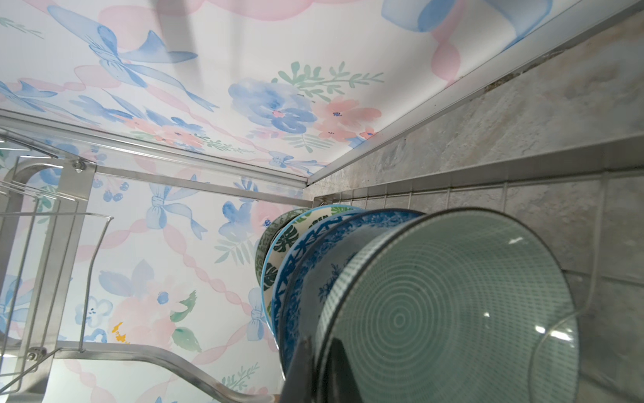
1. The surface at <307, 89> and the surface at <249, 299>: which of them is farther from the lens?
The surface at <249, 299>.
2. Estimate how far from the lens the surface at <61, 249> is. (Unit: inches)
Approx. 11.0 inches.
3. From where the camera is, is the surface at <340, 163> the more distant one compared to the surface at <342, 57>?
Yes.
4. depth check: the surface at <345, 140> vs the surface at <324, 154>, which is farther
The surface at <324, 154>.
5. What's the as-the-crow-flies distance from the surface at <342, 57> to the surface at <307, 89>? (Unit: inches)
Approx. 3.2 inches.
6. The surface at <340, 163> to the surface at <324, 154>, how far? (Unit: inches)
Approx. 1.7 inches.
